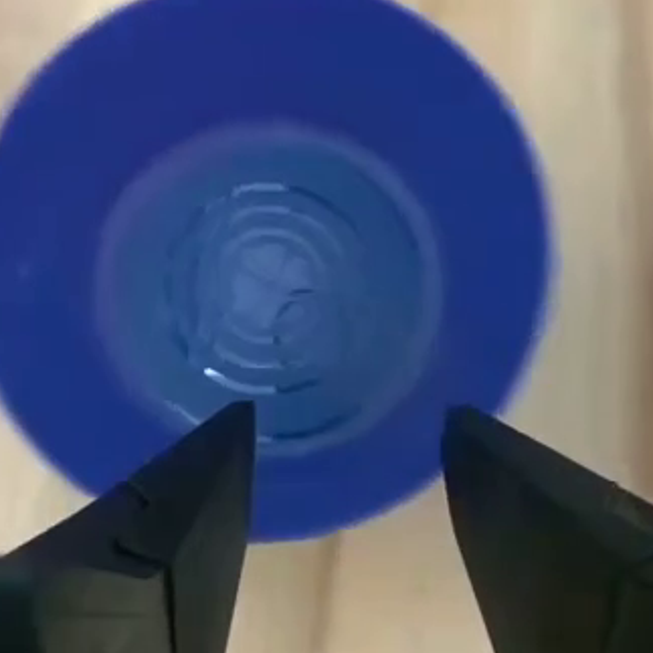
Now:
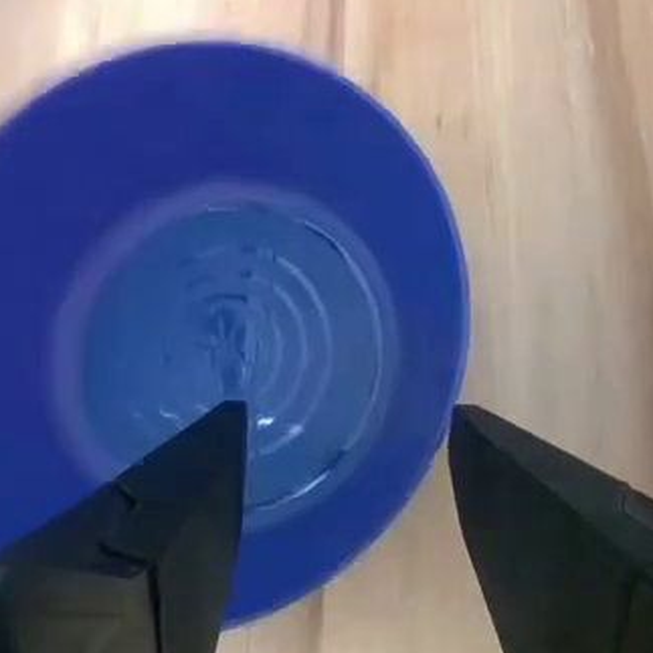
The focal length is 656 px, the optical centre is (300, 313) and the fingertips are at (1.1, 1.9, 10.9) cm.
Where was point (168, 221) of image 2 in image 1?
[213, 150]
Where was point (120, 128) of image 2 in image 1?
[188, 53]
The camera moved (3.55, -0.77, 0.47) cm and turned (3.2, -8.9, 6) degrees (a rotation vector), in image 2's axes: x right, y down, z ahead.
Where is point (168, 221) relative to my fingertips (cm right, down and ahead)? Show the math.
In image 1: (213, 150)
Lens distortion: small
Without the rotation = (213, 150) rotated by (-3.2, 8.9, -6) degrees = (301, 194)
Shift in x = 301 - 168 = 133 px
Pixels from centre = 301 - 300 = 1 px
Depth = (focal length * move right - pixels from centre * move ahead) / shift = (656 * 3.55 - 1 * 0.47) / 133 = (2328.8 - 0.47) / 133 = 2328.33 / 133 = 17.5 cm
Right of the camera = (x - centre x) * depth / focal length = (168 - 300) * 17.5 / 656 = -3.5 cm
Down from the camera = (y - centre y) * depth / focal length = (221 - 313) * 17.5 / 656 = -2.5 cm
Offset = (right, down, depth) - fingertips = (-3.5, -2.5, 17.5) - (1.1, 1.9, 10.9) = (-4.6, -4.4, 6.6) cm
Between the fingers? no
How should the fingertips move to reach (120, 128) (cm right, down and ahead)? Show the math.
In image 1: (188, 53)
Lens distortion: small
Without the rotation = (188, 53) rotated by (-3.2, 8.9, -6) degrees = (268, 106)
Shift in x = 268 - 120 = 148 px
Pixels from centre = 268 - 300 = -32 px
Depth = (focal length * move right - pixels from centre * move ahead) / shift = (656 * 3.55 - (-32) * 0.47) / 148 = (2328.8 - (-15.04)) / 148 = 2343.84 / 148 = 15.8 cm
Right of the camera = (x - centre x) * depth / focal length = (120 - 300) * 15.8 / 656 = -4.3 cm
Down from the camera = (y - centre y) * depth / focal length = (128 - 313) * 15.8 / 656 = -4.5 cm
Offset = (right, down, depth) - fingertips = (-4.3, -4.5, 15.8) - (1.1, 1.9, 10.9) = (-5.4, -6.4, 4.9) cm
Between the fingers? no
